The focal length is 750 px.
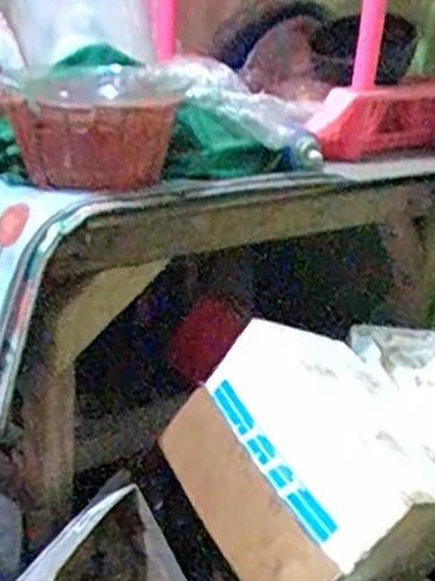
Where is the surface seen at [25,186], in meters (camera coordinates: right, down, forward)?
(-0.202, -0.109, 0.792)

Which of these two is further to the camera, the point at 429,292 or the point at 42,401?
the point at 429,292

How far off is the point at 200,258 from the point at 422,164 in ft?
1.297

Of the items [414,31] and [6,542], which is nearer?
[6,542]

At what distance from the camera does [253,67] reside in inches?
44.53

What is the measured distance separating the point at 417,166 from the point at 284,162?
249 mm

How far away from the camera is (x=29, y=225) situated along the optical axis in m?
0.731

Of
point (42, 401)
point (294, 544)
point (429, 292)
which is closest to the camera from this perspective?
point (294, 544)

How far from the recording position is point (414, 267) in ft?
3.708

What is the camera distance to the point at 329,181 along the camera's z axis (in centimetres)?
91.3

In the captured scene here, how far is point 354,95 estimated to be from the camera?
0.934 m

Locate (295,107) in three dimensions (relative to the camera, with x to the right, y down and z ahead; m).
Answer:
(0.092, -0.215, 0.895)

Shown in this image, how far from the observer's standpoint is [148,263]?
2.635 feet

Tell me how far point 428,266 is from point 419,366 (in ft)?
0.512

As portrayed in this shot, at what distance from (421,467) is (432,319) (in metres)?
0.492

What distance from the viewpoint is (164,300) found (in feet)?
2.853

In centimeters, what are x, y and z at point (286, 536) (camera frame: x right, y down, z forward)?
(6.8, 24.0, 72.6)

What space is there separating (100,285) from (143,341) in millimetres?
121

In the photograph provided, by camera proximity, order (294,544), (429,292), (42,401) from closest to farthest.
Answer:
(294,544) → (42,401) → (429,292)

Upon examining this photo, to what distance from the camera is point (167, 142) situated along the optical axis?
2.690ft

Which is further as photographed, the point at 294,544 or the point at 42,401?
the point at 42,401

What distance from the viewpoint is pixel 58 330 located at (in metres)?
0.773

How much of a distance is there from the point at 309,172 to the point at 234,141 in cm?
11.5
